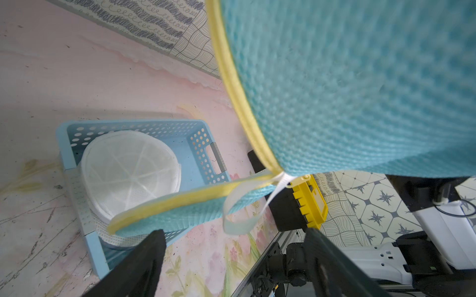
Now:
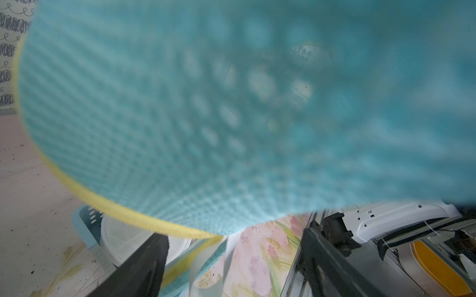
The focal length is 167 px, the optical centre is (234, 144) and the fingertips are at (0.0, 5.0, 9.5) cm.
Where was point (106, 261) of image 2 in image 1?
[80, 192]
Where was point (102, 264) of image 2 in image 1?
[74, 192]
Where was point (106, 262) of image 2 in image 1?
[79, 193]
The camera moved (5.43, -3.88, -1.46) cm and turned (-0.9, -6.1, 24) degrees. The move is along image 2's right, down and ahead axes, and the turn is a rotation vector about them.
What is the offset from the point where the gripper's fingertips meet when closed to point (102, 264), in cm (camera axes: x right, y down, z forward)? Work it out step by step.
In image 1: (74, 192)
Lens distortion: small
With the camera's turn undone = (74, 192) rotated by (0.9, 6.1, -24) degrees = (134, 238)
Disparity in x = 134 - 102 = 32 px
Pixels from centre = 134 - 234 = -100 px
Depth = (focal length * move right - pixels from centre * move ahead) / disparity = (167 * 5.43 - (-100) * (-1.46)) / 32 = (906.81 - 146) / 32 = 760.81 / 32 = 23.8 cm
Right of the camera: about -18.8 cm
Down from the camera: about 16.1 cm
From the fingertips = (right, down, depth) - fingertips = (-18.8, 16.1, 23.8) - (0.0, 5.0, 9.5) = (-18.8, 11.1, 14.3) cm
Would the fingertips close on that exact spot? no
